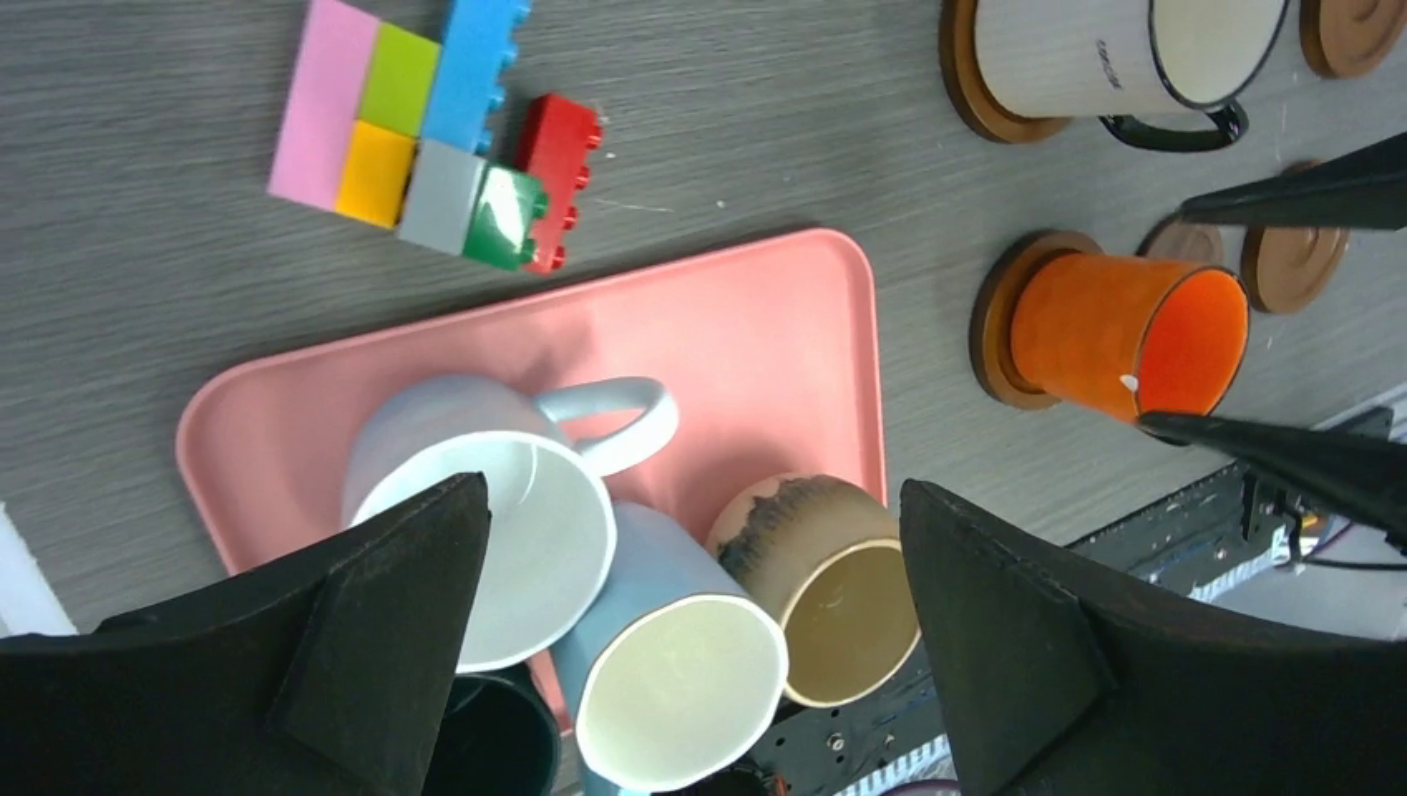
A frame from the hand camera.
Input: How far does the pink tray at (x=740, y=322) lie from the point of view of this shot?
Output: approximately 34.9 centimeters
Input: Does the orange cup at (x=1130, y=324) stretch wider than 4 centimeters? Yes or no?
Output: yes
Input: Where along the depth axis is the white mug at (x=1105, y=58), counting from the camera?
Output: approximately 29.2 centimeters
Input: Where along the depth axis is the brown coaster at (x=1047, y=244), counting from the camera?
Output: approximately 40.8 centimeters
